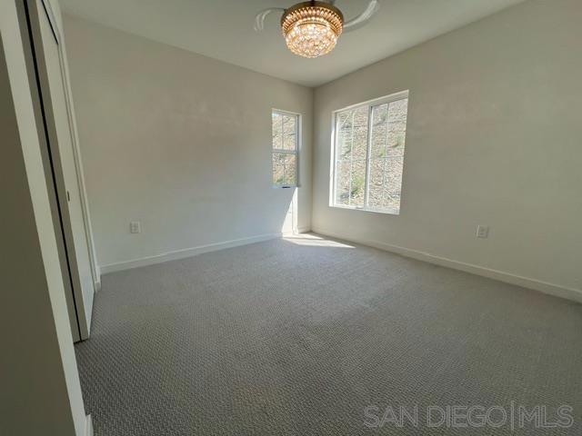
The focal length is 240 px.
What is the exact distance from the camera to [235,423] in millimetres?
1036

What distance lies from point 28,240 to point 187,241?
2.62 m

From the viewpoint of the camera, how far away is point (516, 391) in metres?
1.18

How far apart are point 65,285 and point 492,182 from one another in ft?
11.8

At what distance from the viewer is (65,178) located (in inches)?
59.6

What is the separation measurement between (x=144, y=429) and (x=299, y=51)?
2415 millimetres

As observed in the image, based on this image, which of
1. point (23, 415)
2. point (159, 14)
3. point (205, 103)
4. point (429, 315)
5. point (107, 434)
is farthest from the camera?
point (205, 103)

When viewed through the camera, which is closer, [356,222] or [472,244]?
[472,244]

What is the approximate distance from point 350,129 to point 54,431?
13.1 feet

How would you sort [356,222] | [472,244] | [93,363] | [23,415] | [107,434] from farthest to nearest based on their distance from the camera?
1. [356,222]
2. [472,244]
3. [93,363]
4. [107,434]
5. [23,415]

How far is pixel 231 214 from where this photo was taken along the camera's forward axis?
345cm

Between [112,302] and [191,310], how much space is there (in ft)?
2.43

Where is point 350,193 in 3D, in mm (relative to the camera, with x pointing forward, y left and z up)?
(3865, -975, 409)

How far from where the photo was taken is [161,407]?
1104 mm

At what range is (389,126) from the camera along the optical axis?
321cm

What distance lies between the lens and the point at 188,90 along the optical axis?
2865 millimetres

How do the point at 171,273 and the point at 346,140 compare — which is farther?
the point at 346,140

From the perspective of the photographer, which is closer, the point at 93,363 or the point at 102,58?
the point at 93,363

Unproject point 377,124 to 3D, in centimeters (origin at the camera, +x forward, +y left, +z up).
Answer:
(335, -123, 132)

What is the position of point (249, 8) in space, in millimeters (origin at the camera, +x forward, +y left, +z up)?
(2066, 362, 1834)

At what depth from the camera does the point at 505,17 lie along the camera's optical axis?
2.14 metres

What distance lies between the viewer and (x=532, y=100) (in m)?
2.08

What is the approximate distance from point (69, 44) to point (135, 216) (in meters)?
1.70
